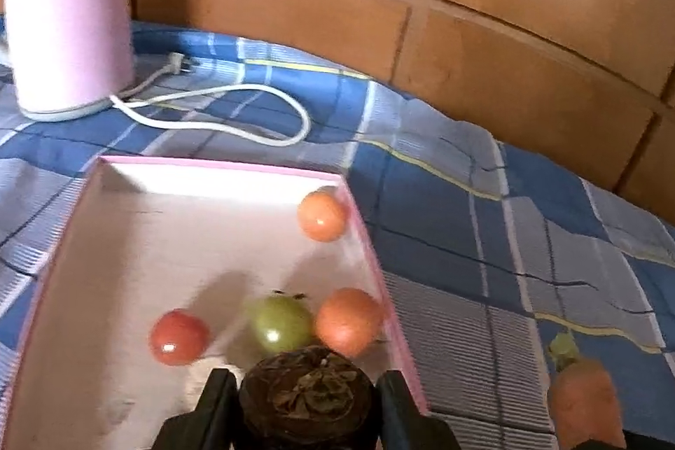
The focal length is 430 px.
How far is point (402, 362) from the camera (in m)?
0.210
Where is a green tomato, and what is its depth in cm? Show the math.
Location: (282, 321)
Edges: (252, 328), (312, 314)
Size in the image = sqrt((312 - 252)**2 + (328 - 314)**2) = 62 px
True size ~ 3.1 cm
Depth = focal length * true size / size in the image = 430 * 3.1 / 62 = 21.5 cm
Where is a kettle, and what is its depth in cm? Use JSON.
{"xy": [68, 49], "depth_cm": 34.2}
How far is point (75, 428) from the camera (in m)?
0.172
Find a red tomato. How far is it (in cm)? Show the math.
Location: (177, 336)
Edges: (155, 324), (201, 355)
Size in the image = sqrt((201 - 155)**2 + (355 - 324)**2) = 55 px
True size ~ 2.8 cm
Depth = focal length * true size / size in the image = 430 * 2.8 / 55 = 21.9 cm
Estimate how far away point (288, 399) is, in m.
0.106
